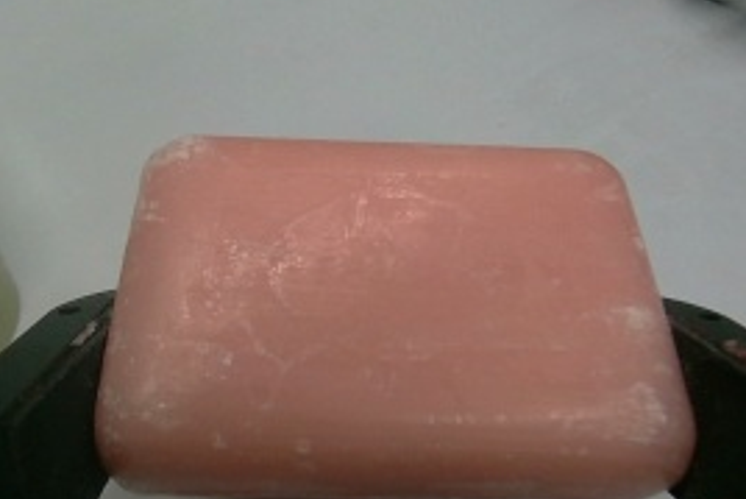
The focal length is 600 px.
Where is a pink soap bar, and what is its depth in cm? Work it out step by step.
Location: (388, 338)
Opposite edges: (114, 314), (668, 323)
Apparent span = √((668 − 114)² + (323 − 314)²) = 554 px
Physical span ≈ 7.0 cm
Depth = focal length × physical span / apparent span = 600 × 7.0 / 554 = 7.6 cm
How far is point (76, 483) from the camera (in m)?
0.073
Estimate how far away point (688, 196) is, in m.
0.167
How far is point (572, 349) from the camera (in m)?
0.072
